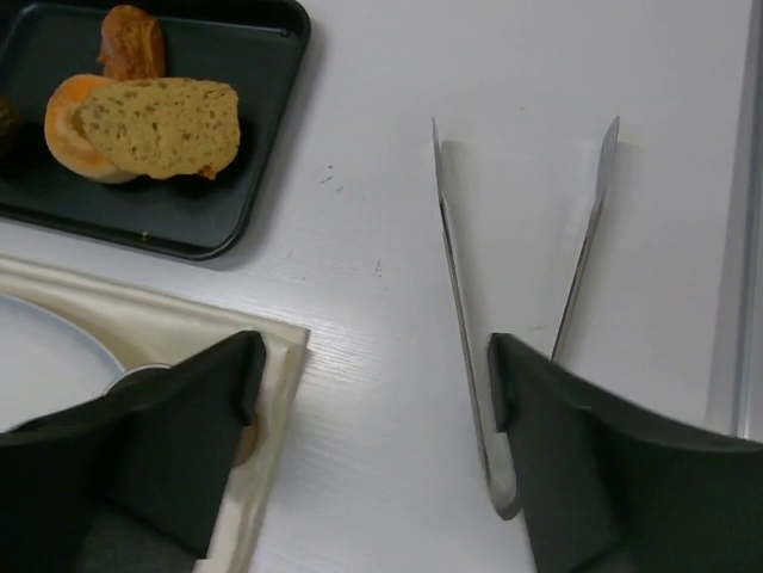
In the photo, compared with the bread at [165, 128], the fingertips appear lower.
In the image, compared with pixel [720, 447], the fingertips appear higher.
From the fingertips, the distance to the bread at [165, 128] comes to 29.6 centimetres.
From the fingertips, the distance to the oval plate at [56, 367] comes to 33.0 centimetres.
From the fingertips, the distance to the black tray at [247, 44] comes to 37.6 centimetres.
